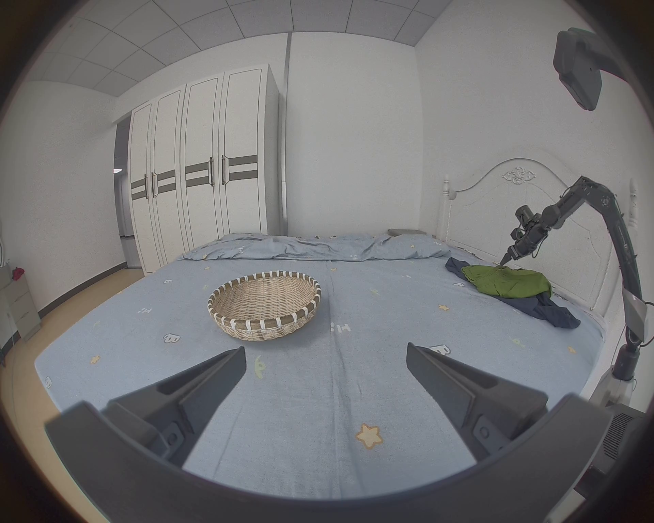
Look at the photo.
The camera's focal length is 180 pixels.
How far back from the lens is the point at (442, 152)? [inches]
About 52.0 in
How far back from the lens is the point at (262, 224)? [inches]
About 53.7 in
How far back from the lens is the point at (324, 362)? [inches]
About 12.0 in
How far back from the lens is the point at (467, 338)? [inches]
About 13.1 in
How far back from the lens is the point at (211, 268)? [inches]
About 30.0 in
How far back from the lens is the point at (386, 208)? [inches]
About 73.7 in
